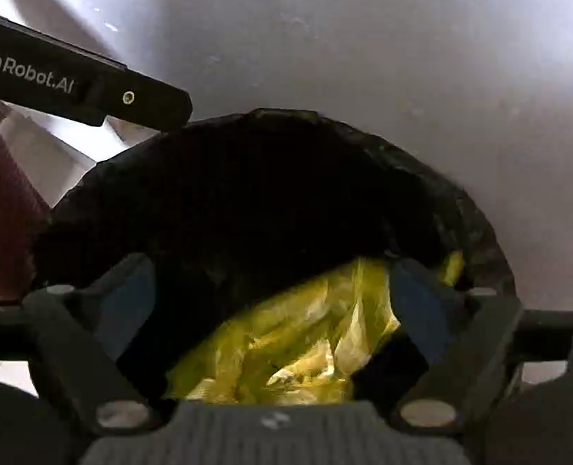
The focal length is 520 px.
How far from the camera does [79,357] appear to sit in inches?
2.91

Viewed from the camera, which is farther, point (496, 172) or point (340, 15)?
point (496, 172)

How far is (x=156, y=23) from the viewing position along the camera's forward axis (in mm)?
339

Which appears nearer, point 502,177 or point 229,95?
point 502,177

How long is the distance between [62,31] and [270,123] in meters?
0.26

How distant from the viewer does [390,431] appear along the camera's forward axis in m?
0.06

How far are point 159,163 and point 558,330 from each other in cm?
32.1

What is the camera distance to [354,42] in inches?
9.79

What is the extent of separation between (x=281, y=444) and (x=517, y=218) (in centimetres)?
28.7

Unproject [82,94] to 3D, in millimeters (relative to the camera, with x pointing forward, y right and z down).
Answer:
(148, -63, -41)

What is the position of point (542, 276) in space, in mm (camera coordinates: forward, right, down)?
(347, 183, 38)

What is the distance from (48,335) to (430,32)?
0.20 metres

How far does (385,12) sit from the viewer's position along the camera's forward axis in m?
0.22

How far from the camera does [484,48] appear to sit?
20.3 cm

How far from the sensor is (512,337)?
0.273 ft

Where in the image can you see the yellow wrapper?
(296, 343)

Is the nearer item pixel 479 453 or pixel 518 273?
pixel 479 453

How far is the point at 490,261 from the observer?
0.29 meters
